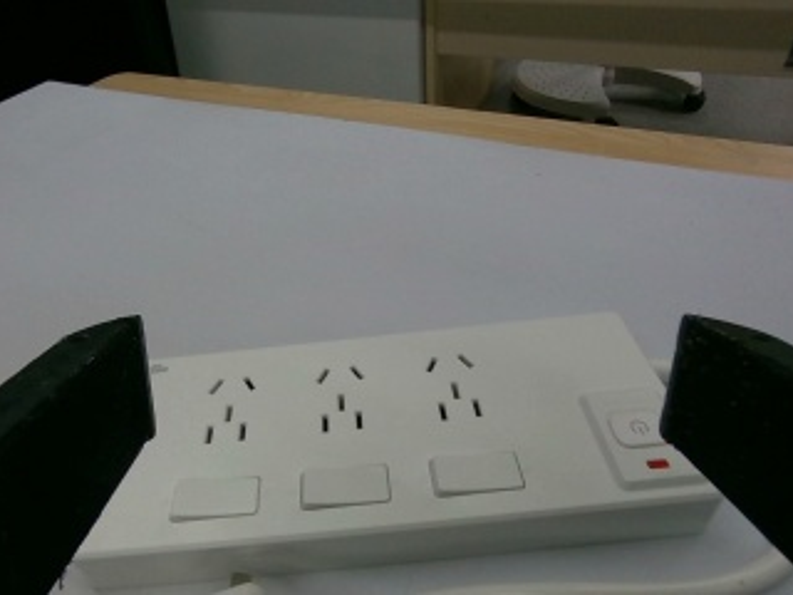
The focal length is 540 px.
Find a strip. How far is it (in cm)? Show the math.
Pixel: (402, 435)
Endpoints: (381, 339), (401, 559)
Apparent size = √((401 − 381)² + (559 − 339)²) = 221 px
True size ≈ 8.5 cm
Depth = focal length × true size ÷ apparent size = 540 × 8.5 ÷ 221 = 20.8 cm
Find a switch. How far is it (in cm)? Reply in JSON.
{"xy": [635, 430], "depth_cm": 18.3}
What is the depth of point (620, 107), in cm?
167.5
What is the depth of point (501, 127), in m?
0.449
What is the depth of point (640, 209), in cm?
32.4
